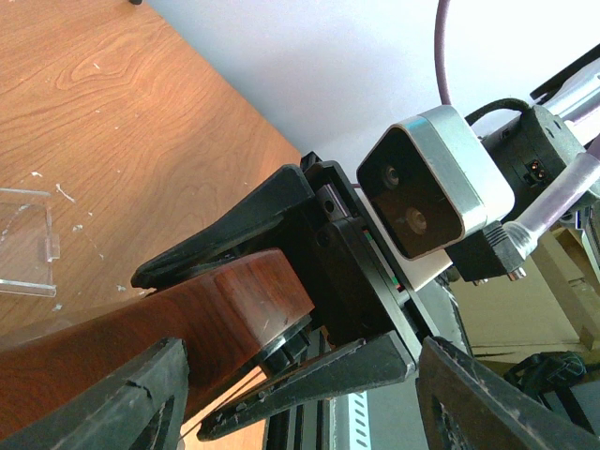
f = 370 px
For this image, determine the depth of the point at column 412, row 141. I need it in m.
0.111 m
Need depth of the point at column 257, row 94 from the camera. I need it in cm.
70.0 cm
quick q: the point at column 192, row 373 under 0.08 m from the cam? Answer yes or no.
No
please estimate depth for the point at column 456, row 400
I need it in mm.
73 mm
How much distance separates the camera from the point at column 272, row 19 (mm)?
621 mm
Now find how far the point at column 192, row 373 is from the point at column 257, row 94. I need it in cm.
67.0 cm
